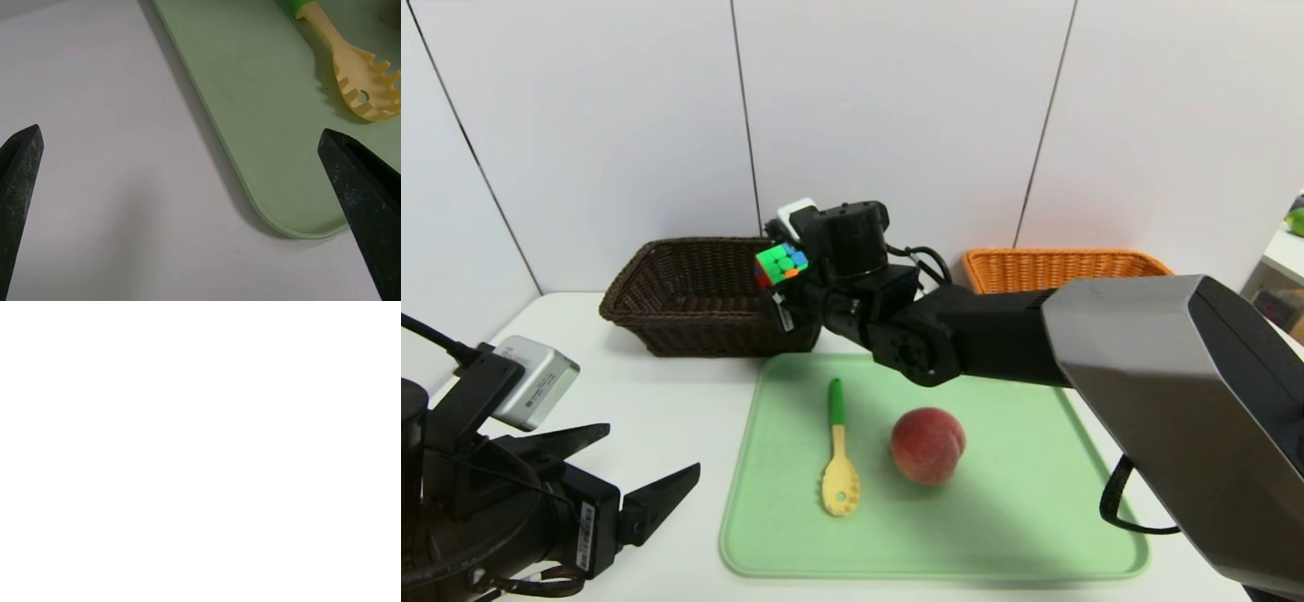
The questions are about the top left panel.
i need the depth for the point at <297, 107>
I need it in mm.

258 mm

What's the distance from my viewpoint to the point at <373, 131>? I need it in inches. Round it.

10 in

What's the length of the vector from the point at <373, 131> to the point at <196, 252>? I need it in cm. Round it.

14 cm

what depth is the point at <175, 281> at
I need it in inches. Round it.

8 in

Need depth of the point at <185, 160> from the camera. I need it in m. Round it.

0.24 m

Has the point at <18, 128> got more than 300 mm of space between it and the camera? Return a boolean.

false

